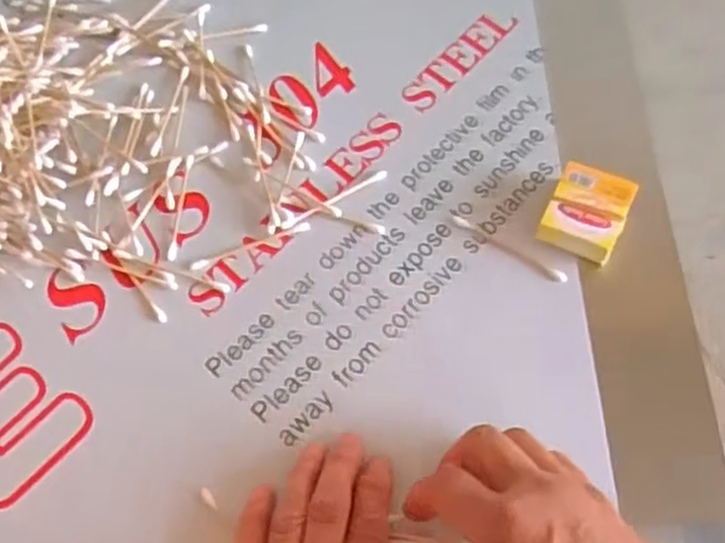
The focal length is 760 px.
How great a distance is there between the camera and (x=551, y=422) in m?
0.387

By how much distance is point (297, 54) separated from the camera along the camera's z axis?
502 mm

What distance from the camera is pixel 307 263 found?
43.7cm

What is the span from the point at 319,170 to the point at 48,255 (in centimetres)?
16.7

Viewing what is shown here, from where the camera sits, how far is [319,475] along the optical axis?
36.5 centimetres

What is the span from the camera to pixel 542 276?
421 mm

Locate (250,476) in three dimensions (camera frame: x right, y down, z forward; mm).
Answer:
(-57, 104, 384)

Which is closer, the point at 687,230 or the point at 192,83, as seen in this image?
the point at 192,83

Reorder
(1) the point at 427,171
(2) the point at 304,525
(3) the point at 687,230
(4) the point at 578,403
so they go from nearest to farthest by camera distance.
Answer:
(2) the point at 304,525
(4) the point at 578,403
(1) the point at 427,171
(3) the point at 687,230

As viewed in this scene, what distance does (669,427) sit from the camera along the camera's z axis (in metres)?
0.392

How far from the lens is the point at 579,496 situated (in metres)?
0.319

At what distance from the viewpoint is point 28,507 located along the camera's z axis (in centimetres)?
39.2

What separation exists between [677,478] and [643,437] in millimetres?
26

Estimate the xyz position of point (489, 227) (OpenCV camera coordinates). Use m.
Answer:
(0.073, -0.025, 0.437)

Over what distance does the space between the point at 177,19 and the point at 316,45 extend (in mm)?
96

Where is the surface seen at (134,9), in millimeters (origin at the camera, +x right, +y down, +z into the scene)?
(-158, -182, 526)

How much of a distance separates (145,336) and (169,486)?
0.085 meters

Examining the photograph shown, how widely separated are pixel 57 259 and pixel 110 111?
0.315 feet

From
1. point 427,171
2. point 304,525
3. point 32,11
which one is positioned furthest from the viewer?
point 32,11

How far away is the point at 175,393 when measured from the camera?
41.0 cm

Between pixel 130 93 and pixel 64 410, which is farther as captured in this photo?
pixel 130 93

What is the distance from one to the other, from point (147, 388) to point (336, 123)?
19.7 cm

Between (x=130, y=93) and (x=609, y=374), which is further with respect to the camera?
(x=130, y=93)
